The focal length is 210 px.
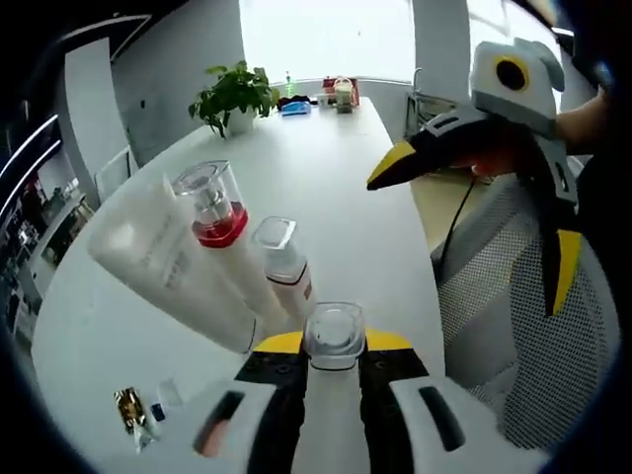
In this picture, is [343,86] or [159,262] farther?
[343,86]

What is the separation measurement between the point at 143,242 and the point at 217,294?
6.4 centimetres

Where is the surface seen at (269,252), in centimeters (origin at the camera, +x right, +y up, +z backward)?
(-3.2, -1.0, -13.0)

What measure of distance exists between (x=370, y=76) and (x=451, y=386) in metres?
2.397

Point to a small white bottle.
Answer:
[283,259]

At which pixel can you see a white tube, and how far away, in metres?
(169, 262), 0.085 metres

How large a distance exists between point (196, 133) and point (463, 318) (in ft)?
4.797

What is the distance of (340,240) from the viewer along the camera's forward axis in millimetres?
295

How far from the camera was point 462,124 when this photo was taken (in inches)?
4.72

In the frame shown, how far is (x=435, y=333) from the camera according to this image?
185mm

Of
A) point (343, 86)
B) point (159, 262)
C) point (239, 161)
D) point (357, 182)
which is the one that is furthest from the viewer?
point (343, 86)

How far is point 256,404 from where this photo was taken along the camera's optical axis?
0.046 m

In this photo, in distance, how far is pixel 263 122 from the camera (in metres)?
0.891

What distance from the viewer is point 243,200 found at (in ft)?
1.267

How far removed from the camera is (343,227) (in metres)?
0.313

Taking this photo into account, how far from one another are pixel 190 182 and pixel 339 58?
7.645 ft

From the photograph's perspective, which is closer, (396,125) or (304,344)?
(304,344)

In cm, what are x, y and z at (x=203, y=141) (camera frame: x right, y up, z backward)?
(-55.7, 45.8, -81.4)

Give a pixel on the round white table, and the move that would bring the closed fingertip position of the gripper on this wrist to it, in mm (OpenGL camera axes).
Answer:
(336,177), offset (37, 175, -299)

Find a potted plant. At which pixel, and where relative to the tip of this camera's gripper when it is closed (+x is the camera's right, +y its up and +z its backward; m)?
(235, 94), offset (-0.318, 0.592, -0.484)

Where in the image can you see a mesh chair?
(533, 326)

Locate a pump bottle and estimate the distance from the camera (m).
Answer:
[212,206], 0.124 m

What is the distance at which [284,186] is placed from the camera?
411 mm
